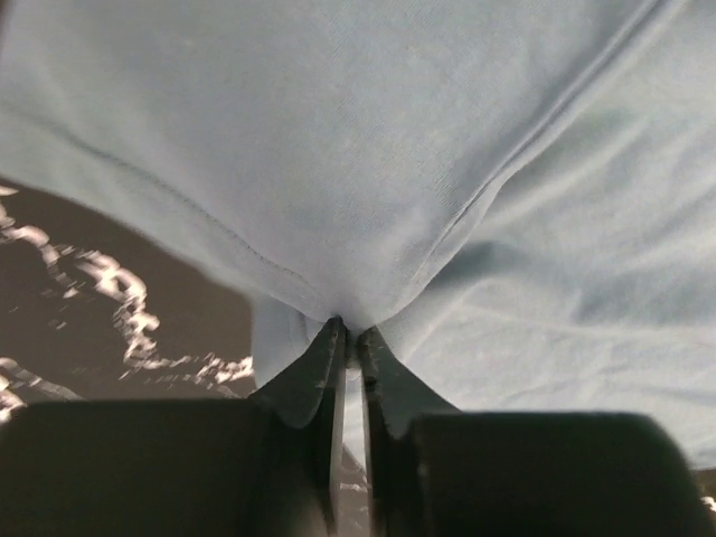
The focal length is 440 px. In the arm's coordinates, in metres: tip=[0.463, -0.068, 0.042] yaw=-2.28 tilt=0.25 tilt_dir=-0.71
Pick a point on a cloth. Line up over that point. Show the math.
Cloth: at (478, 179)
Going straight down, the gripper lands at: (354, 311)
Error right in the image ~ 0.039 m
Error up in the image ~ 0.047 m
Image right, in the arm's axes = (cos(yaw), sin(yaw)) = (cos(-2.28), sin(-2.28)) = (-0.651, -0.759)
Image up, in the arm's axes = (-sin(yaw), cos(yaw)) = (0.759, -0.651)
Move = error right * image right + error up * image up = 0.039 * (-0.651, -0.759) + 0.047 * (0.759, -0.651) = (0.010, -0.060) m
Target = tip + move = (0.463, -0.068) + (0.010, -0.060) = (0.473, -0.128) m
Distance to move = sqrt(0.010**2 + (-0.060)**2) = 0.061 m
Lined up to begin with (within 0.02 m)? 0.061 >= 0.02, so no
